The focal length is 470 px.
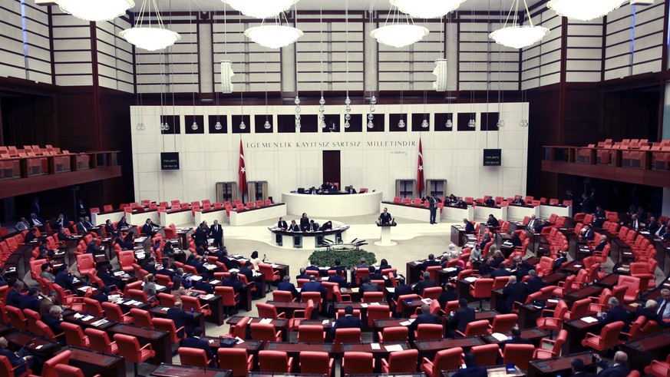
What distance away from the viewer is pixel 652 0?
14.1m

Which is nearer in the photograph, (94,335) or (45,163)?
(94,335)

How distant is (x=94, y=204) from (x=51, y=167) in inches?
276

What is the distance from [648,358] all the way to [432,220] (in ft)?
48.8

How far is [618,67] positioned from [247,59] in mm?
19500

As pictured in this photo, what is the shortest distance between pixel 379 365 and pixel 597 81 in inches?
880

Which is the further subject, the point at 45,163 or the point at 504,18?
the point at 504,18

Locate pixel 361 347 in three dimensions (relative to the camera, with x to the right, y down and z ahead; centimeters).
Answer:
(42, 248, 735)

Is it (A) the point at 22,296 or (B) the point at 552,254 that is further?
(B) the point at 552,254

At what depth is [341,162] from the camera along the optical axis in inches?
1077

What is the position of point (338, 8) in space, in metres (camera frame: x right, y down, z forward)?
(0.22, -10.42, 27.27)

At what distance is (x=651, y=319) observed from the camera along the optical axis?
7930 millimetres

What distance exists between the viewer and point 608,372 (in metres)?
6.03

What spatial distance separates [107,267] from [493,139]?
21016mm

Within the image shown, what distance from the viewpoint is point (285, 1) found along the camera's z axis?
7.90 meters

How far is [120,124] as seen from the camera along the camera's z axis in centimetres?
2570

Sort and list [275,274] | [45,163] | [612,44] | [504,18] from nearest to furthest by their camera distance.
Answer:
[275,274]
[45,163]
[612,44]
[504,18]

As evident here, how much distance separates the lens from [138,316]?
28.3 ft

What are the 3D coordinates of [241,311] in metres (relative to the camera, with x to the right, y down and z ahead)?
(-2.27, 2.97, 11.42)

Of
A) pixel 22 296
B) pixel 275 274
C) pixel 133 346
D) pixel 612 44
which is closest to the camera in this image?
pixel 133 346

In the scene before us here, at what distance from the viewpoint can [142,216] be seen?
22.1m

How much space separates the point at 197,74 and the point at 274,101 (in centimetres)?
468

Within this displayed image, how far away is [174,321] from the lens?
8.76 meters
